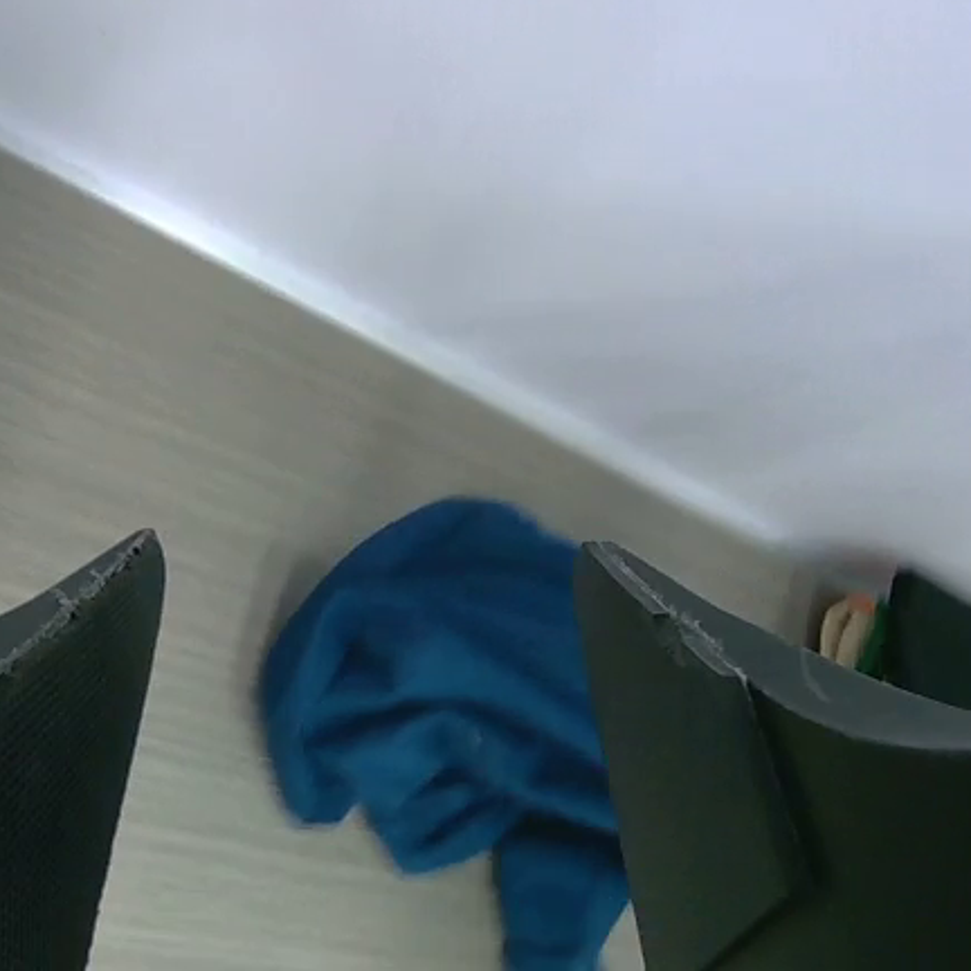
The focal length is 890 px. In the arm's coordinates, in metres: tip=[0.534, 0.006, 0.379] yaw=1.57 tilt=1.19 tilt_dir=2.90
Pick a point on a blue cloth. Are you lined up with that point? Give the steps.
Blue cloth: pixel (425, 684)
Where the gripper would land if lowered straight down: (17, 619)
Error right in the image ~ 0.237 m
Error up in the image ~ -0.034 m
Image right, in the arm's axes = (cos(yaw), sin(yaw)) = (cos(1.57), sin(1.57)) = (0.001, 1.000)
Image up, in the arm's axes = (-sin(yaw), cos(yaw)) = (-1.000, 0.001)
Move = error right * image right + error up * image up = 0.237 * (0.001, 1.000) + (-0.034) * (-1.000, 0.001) = (0.034, 0.237) m
Target = tip + move = (0.534, 0.006) + (0.034, 0.237) = (0.568, 0.243) m
Length of the move = sqrt(0.034**2 + 0.237**2) = 0.239 m
Lined up (within 0.02 m)? 0.239 >= 0.02, so no
